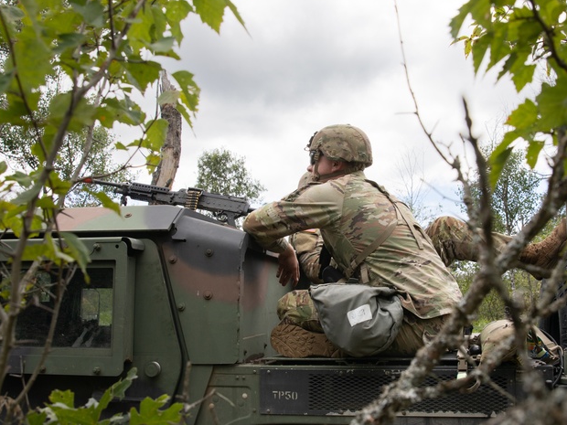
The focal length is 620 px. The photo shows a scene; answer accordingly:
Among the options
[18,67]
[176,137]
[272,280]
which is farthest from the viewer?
[176,137]

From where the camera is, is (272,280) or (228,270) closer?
(228,270)

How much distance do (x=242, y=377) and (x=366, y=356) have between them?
55 centimetres

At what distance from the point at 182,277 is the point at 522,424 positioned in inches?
95.3

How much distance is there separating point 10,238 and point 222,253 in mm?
1025

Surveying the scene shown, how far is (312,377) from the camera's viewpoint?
2632mm

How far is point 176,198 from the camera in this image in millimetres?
4185

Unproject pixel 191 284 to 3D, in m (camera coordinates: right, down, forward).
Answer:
(-0.42, 0.33, 2.91)

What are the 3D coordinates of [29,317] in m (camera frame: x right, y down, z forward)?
(-1.18, 0.49, 3.02)

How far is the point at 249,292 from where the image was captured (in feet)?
10.4

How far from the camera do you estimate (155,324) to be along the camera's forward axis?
2.93 m

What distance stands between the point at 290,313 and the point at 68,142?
1339mm

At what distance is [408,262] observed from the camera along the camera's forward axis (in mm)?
2977

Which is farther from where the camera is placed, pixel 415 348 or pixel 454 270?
pixel 454 270

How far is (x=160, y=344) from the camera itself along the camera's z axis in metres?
2.90

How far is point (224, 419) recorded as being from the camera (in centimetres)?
275

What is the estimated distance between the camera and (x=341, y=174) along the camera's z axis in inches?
139

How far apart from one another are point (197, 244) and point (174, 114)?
5.19 metres

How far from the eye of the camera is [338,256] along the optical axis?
3.23 meters

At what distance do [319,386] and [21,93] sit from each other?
1.84 metres

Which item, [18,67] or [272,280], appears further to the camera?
[272,280]

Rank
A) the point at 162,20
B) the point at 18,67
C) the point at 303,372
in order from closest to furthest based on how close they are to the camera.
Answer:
1. the point at 18,67
2. the point at 162,20
3. the point at 303,372

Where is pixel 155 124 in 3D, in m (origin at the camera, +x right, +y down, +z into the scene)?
(-0.31, -0.22, 1.58)
